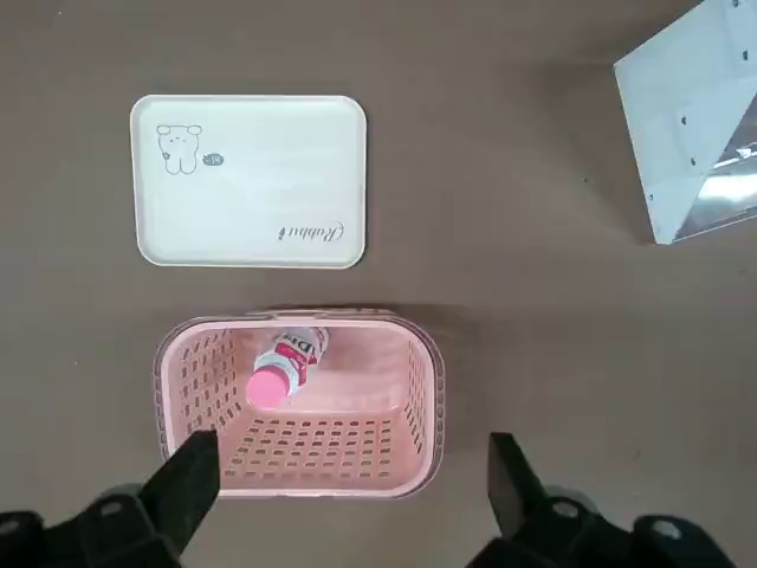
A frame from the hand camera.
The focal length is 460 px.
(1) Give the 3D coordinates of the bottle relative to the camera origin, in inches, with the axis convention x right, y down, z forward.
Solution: (-3.8, 3.0, 17.9)
